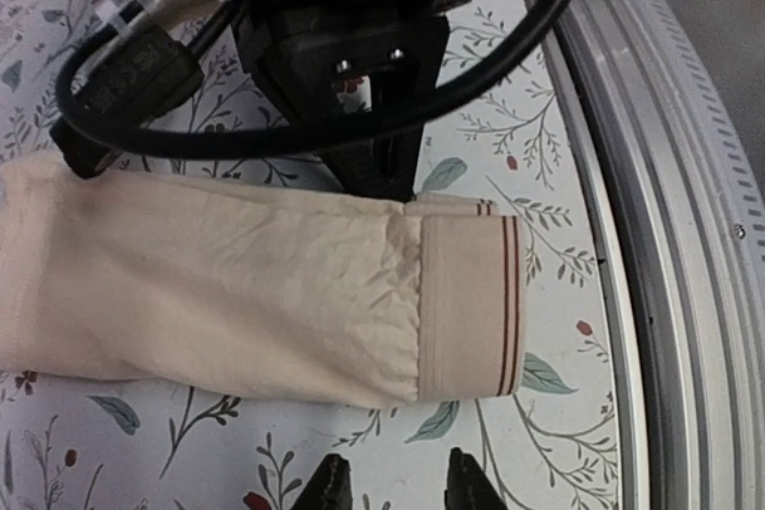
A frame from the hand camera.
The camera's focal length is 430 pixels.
Q: How far must I push the gripper forward so the fingertips line up with the cloth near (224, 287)? I need it in cm.
A: 6.9
Q: With a tolerance of 5 cm, is the gripper pointed at the cloth? Write 1 for yes and 0 for no.
A: 0
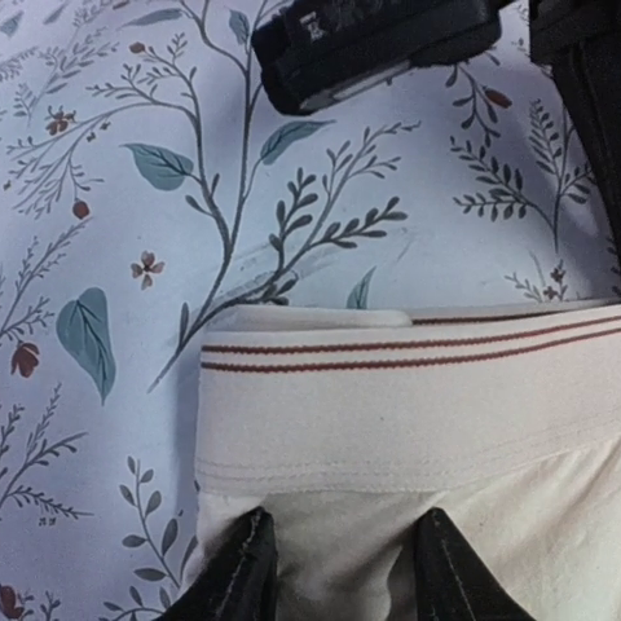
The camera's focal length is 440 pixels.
Q: How far must I push the gripper forward so the fingertips line up with the waistband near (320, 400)? I need it in cm.
A: 1.3
Q: With a tolerance of 4.3 cm, is the gripper pointed at the underwear? Write 1 for yes and 0 for no.
A: 0
